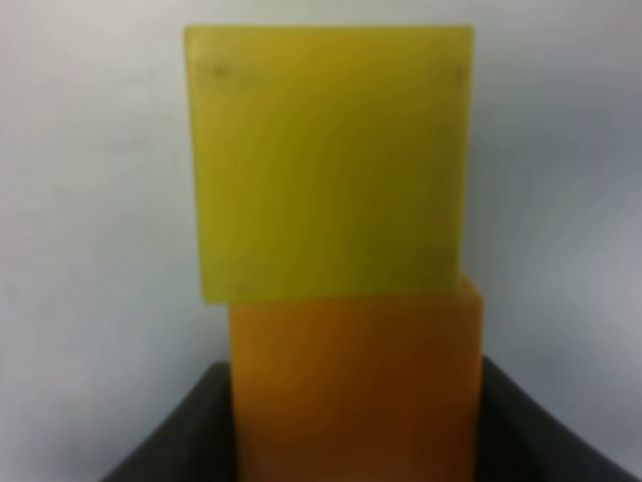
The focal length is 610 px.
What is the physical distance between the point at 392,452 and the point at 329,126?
0.179ft

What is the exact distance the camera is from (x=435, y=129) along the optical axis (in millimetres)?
88

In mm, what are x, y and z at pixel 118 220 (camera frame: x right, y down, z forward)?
(-40, -4, 120)

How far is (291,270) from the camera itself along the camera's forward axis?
0.300 ft

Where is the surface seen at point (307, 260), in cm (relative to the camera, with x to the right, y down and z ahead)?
(-0.2, 0.3, 9.1)

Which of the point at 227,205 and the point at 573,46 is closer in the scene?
the point at 227,205

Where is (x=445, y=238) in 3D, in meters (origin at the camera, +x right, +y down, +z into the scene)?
(0.019, -0.001, 0.093)

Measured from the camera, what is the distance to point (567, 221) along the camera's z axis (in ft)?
0.424

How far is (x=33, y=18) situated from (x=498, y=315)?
0.108 m

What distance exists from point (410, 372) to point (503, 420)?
2.0 centimetres

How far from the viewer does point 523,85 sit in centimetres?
12.2

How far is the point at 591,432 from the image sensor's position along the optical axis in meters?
0.088

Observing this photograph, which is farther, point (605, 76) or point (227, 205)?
point (605, 76)

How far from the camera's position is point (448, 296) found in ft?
0.314

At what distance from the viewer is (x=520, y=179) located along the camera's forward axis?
126 millimetres

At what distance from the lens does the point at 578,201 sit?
0.128 m

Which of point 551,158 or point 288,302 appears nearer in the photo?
point 288,302

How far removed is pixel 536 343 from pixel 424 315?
5.2 centimetres

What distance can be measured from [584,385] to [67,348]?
11.3cm

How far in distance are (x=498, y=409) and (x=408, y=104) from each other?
0.055m

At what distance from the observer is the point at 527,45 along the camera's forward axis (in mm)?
120
